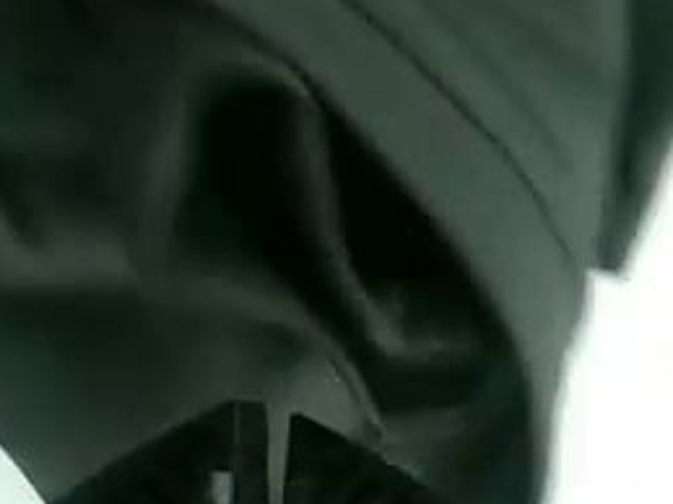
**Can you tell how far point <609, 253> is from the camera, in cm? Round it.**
17 centimeters

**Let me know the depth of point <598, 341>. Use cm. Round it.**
18 centimeters

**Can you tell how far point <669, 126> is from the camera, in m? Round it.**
0.16 meters

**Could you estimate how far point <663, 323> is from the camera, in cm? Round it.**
18 centimeters

